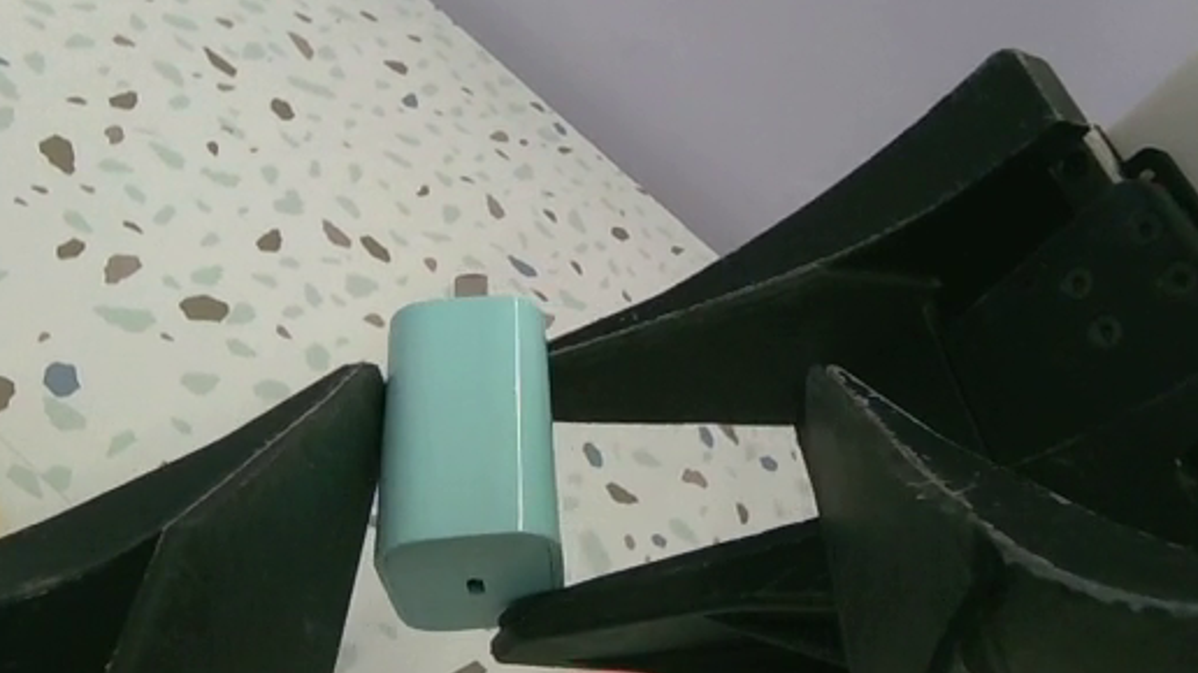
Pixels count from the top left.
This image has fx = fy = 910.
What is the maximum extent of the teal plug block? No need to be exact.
From one end to the other, the teal plug block is roughly 56 millimeters.
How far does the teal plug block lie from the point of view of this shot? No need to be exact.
Seen from the camera, the teal plug block lies at a depth of 127 millimeters.
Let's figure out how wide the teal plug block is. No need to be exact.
Width-wise, the teal plug block comes in at 25 millimeters.
